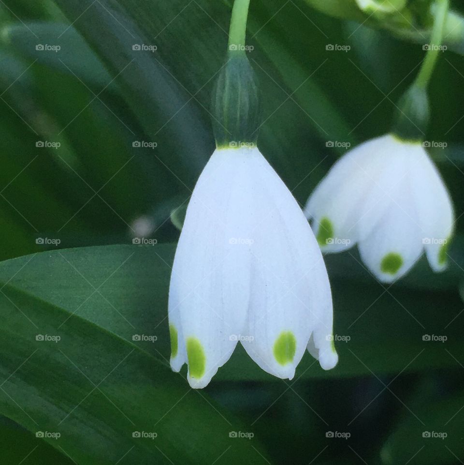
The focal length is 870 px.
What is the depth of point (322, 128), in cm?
8.2
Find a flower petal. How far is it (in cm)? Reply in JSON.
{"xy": [212, 267], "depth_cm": 7.0}
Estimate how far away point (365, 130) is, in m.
0.08
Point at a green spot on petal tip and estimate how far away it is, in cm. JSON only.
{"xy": [195, 357], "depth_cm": 7.2}
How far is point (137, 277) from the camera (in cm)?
8.0
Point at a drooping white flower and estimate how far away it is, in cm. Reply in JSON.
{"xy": [248, 275], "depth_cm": 7.0}
